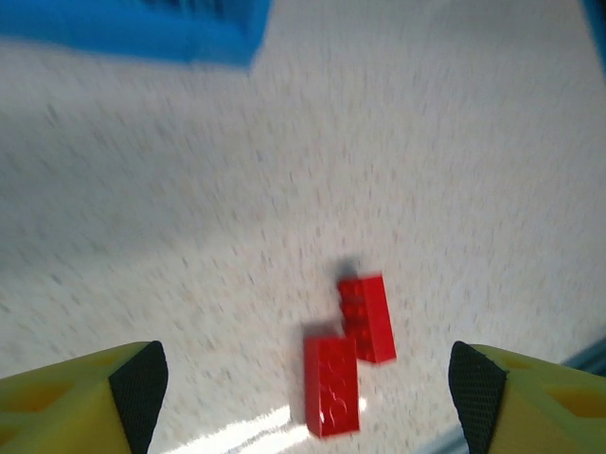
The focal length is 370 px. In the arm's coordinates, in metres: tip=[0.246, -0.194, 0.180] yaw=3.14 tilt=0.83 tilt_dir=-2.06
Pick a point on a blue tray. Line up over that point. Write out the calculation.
Blue tray: pixel (177, 30)
Going straight down, the gripper lands at: (192, 332)
Gap right in the picture ≈ -0.031 m
Gap up in the picture ≈ 0.175 m
Picture right, in the arm's axes = (cos(yaw), sin(yaw)) = (cos(3.14), sin(3.14)) = (-1.000, 0.002)
Picture up, in the arm's axes = (-sin(yaw), cos(yaw)) = (-0.002, -1.000)
Move = gap right × picture right + gap up × picture up = -0.031 × (-1.000, 0.002) + 0.175 × (-0.002, -1.000) = (0.031, -0.175) m
Goal = tip + move = (0.246, -0.194) + (0.031, -0.175) = (0.277, -0.369) m
Length of the move = √(0.031² + (-0.175)²) = 0.178 m
Lined up before the move (within 0.02 m)? 0.178 ≥ 0.02, so no
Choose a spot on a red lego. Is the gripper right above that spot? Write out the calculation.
Red lego: pixel (331, 366)
Going straight down, the gripper lands at: (192, 332)
Gap right in the picture ≈ 0.091 m
Gap up in the picture ≈ -0.023 m
Picture right, in the arm's axes = (cos(yaw), sin(yaw)) = (cos(3.14), sin(3.14)) = (-1.000, 0.002)
Picture up, in the arm's axes = (-sin(yaw), cos(yaw)) = (-0.002, -1.000)
Move = gap right × picture right + gap up × picture up = 0.091 × (-1.000, 0.002) + (-0.023) × (-0.002, -1.000) = (-0.091, 0.023) m
Goal = tip + move = (0.246, -0.194) + (-0.091, 0.023) = (0.155, -0.171) m
Length of the move = √((-0.091)² + 0.023²) = 0.094 m
Lined up (within 0.02 m)? 0.094 ≥ 0.02, so no
